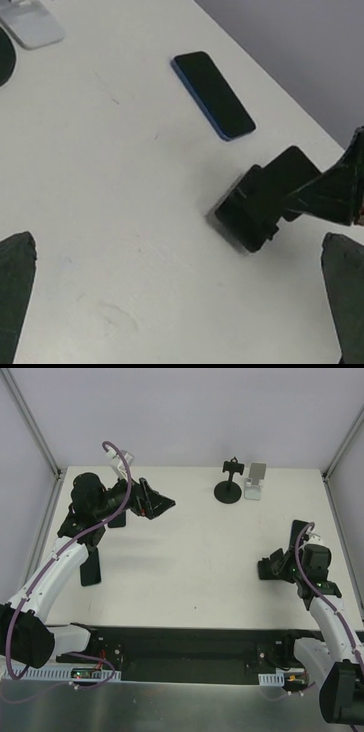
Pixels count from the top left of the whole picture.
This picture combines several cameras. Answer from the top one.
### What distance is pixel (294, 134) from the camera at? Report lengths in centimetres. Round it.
77 centimetres.

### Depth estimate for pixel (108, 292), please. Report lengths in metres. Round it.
0.49 metres.

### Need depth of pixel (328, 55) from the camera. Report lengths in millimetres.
803 millimetres.

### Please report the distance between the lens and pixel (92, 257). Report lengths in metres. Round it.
0.50 metres.

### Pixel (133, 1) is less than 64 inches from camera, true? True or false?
True.

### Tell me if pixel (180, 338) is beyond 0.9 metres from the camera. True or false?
False.

